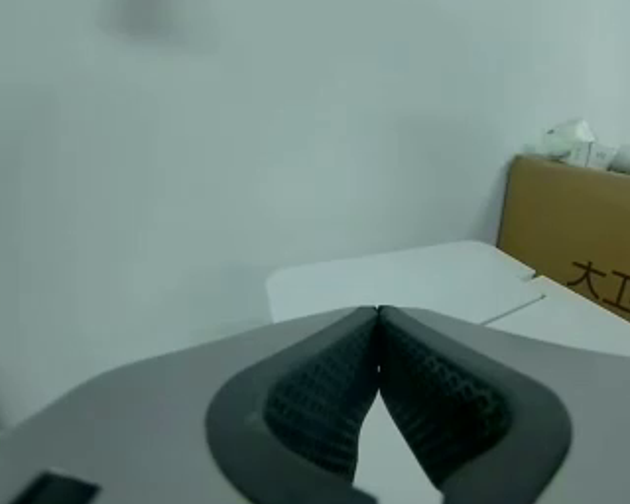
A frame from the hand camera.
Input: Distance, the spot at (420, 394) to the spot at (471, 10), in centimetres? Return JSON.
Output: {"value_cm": 70.4}
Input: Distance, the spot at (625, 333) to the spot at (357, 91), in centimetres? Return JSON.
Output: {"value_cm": 54.2}
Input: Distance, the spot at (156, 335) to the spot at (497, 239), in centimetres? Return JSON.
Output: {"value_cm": 82.0}
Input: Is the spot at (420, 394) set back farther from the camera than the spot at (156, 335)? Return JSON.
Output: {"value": false}
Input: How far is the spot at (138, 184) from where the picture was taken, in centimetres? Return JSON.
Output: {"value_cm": 43.1}
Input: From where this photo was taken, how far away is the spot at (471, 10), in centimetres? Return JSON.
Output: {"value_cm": 42.8}
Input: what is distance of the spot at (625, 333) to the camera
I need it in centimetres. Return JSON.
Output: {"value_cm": 25.8}
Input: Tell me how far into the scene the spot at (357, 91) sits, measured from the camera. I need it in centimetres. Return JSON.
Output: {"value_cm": 45.6}
